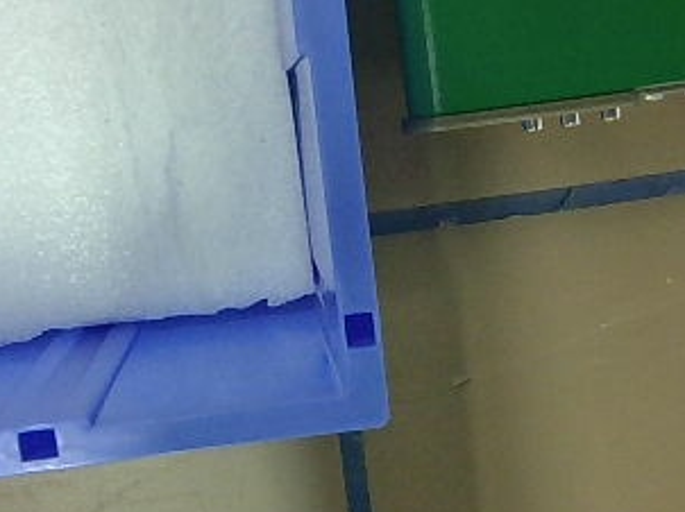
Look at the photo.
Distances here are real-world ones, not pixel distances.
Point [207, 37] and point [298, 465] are 18.5 cm apart.
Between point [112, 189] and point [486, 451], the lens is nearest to point [112, 189].
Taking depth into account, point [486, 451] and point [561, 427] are 3.5 cm apart.
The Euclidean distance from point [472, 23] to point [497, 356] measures 15.7 cm.
